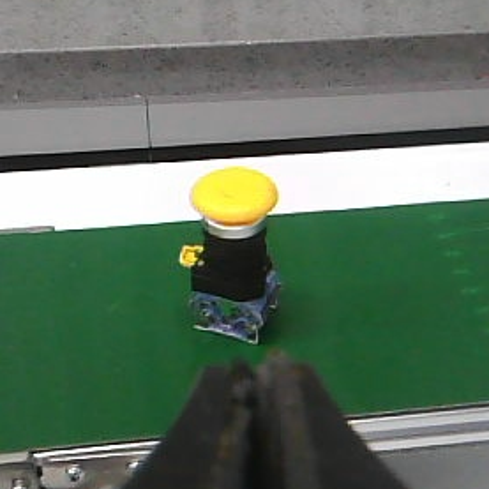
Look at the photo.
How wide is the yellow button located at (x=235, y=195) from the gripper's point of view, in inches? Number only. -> 1.5
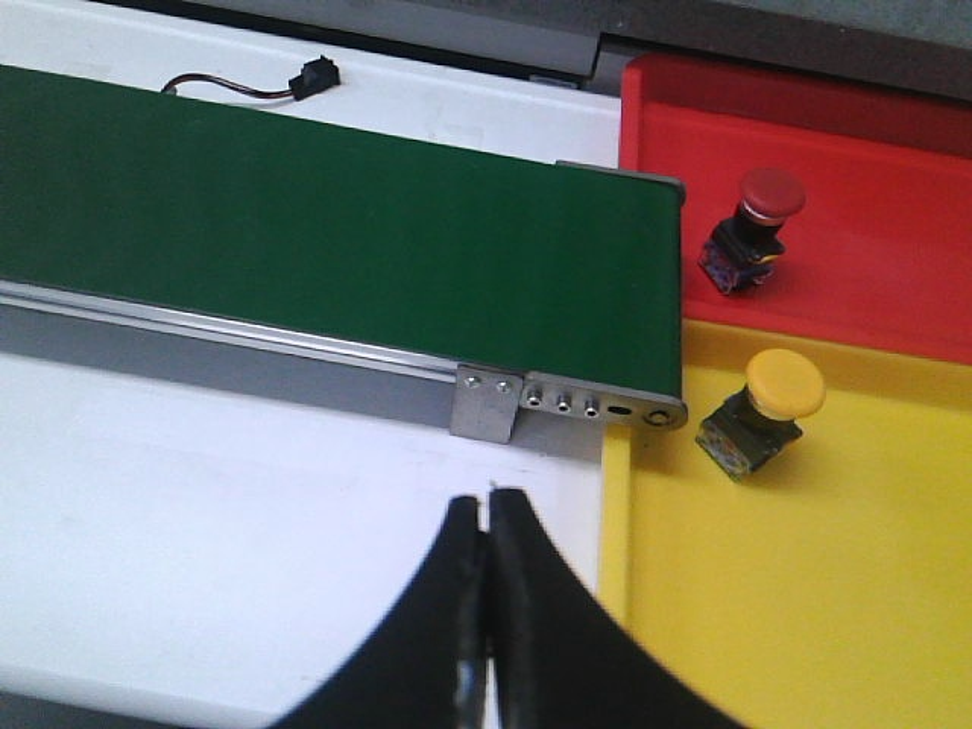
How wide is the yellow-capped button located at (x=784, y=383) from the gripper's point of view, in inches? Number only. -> 1.4
